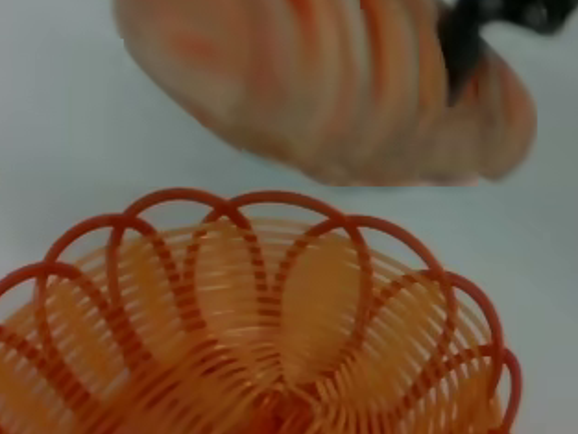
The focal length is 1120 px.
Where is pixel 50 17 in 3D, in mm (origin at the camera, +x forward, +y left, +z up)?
(493, 106, 89)

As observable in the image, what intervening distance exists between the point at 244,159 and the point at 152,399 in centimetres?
15.1

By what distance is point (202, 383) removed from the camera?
1.033 ft

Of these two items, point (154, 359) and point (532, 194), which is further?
point (532, 194)

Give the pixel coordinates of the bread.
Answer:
(261, 37)

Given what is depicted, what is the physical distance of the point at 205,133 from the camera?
1.461 ft

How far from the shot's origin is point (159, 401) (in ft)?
1.004

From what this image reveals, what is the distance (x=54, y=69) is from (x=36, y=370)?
206 millimetres

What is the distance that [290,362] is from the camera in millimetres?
327

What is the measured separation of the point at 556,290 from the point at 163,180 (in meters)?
0.148

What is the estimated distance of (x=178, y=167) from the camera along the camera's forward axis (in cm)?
42.3

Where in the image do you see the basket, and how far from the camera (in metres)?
(21,342), 0.277 metres

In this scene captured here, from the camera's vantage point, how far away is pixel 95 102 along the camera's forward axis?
447mm

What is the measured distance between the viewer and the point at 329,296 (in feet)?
1.102

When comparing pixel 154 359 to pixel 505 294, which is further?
pixel 505 294

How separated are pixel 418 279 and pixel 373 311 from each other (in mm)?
16

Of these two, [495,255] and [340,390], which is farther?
[495,255]

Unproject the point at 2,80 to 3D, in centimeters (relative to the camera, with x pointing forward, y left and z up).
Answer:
(44.6, 11.5, 5.5)

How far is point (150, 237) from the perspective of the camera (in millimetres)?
310
